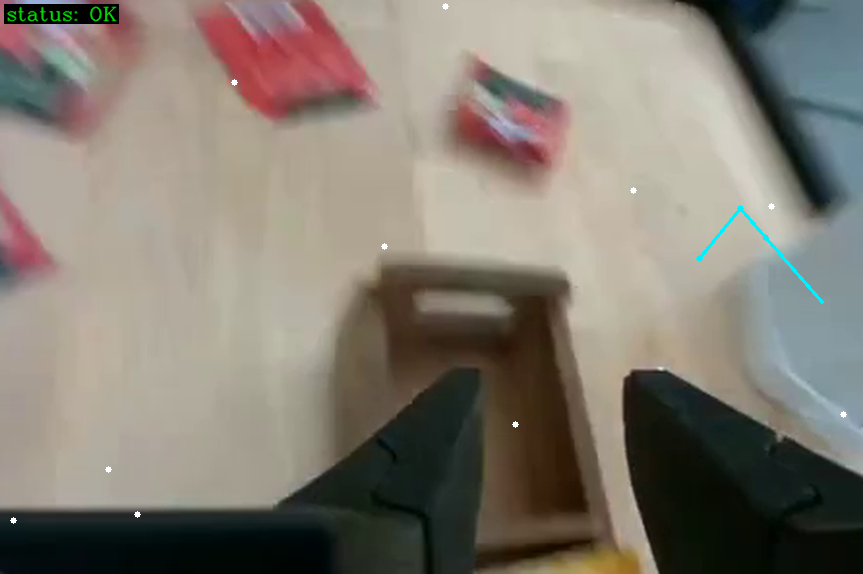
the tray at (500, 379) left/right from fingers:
left: 9 mm
